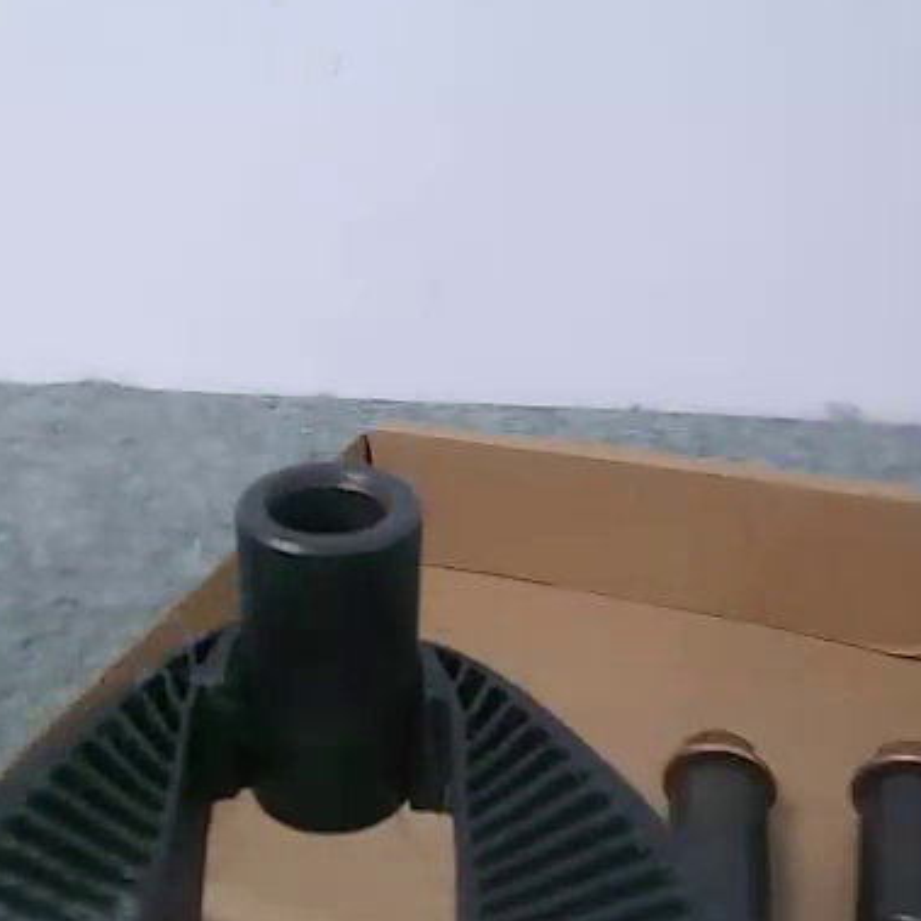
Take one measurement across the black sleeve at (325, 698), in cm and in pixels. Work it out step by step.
Actual size ≈ 3.8 cm
Opposite edges: (325, 462), (325, 832)
Size in the image = 832 − 462 = 370 px
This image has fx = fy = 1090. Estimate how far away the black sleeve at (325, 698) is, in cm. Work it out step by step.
Depth = focal length × actual size / size in the image = 1090 × 3.8 / 370 = 11.2 cm
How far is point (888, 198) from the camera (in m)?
0.34
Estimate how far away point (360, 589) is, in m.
0.10
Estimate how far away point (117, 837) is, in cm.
8.8
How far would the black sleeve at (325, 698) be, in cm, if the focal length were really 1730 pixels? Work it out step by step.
Depth = focal length × actual size / size in the image = 1730 × 3.8 / 370 = 17.8 cm
